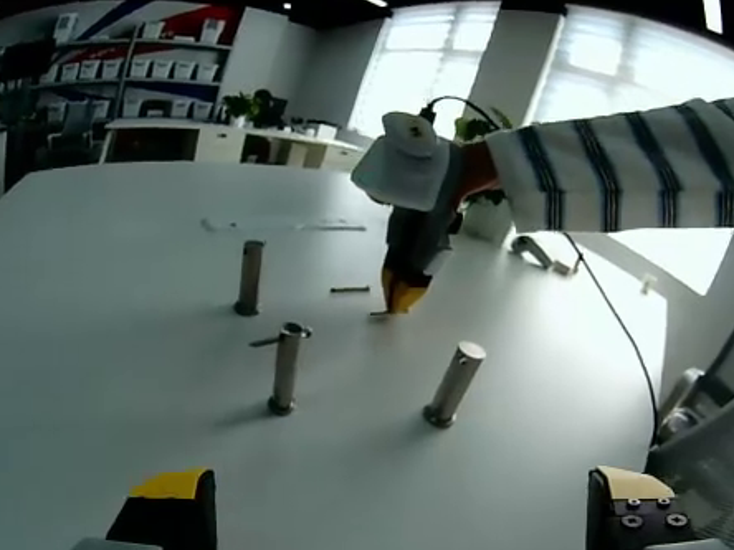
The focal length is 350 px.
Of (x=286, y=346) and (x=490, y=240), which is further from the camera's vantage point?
(x=490, y=240)

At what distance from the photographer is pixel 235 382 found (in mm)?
229

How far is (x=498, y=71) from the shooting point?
2.52 meters

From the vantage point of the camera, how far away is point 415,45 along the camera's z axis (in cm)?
339.3

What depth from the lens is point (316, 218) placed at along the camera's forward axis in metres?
0.64

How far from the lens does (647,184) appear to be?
0.680 ft

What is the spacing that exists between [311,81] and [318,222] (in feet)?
17.40

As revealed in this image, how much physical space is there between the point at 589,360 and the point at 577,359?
2.6 centimetres

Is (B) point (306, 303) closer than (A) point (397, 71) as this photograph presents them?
Yes

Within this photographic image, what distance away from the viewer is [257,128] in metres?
3.20

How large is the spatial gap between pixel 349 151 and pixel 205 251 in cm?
314.6

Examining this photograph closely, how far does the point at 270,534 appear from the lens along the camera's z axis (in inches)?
5.32

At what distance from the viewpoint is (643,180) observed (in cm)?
20.8

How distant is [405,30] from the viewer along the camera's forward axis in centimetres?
349.4

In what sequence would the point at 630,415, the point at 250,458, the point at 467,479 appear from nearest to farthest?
the point at 250,458 → the point at 467,479 → the point at 630,415

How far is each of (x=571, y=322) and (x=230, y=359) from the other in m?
0.54

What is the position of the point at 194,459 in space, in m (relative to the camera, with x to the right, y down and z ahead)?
(-0.102, 0.101, 0.162)

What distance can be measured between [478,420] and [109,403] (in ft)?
0.91

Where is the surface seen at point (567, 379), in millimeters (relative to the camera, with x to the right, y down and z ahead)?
(239, 119, 353)

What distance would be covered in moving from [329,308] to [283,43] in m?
5.77

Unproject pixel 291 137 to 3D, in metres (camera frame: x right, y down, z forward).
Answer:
(-0.729, -1.325, 3.125)

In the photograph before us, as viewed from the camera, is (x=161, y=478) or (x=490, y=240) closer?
(x=161, y=478)

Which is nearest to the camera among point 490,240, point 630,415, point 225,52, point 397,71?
point 630,415
